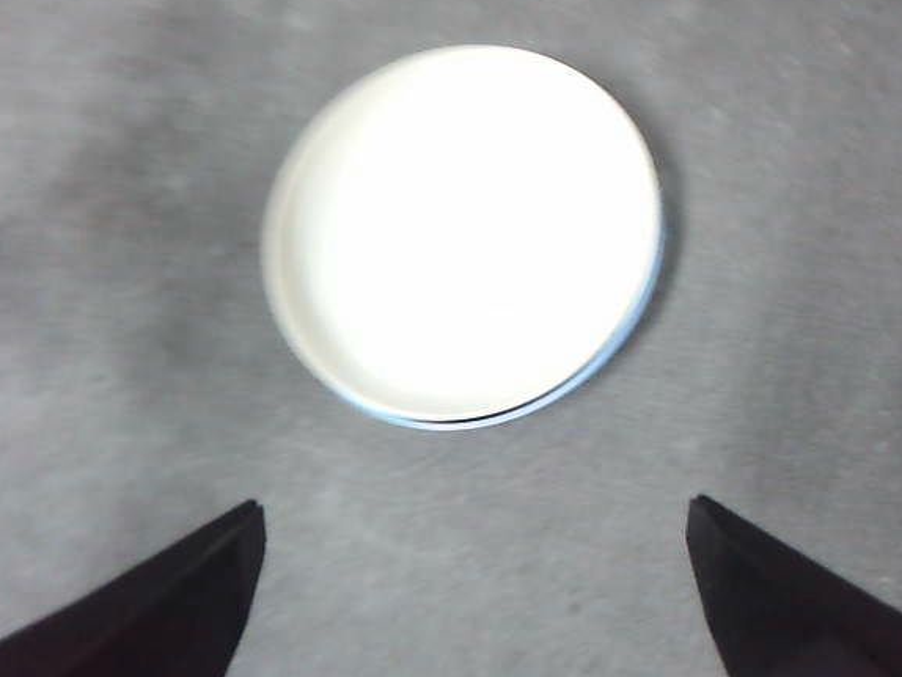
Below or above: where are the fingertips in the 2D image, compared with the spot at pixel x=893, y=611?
above

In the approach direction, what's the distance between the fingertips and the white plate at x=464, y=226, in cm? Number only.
28.6

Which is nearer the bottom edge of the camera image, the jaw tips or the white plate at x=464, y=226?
the jaw tips

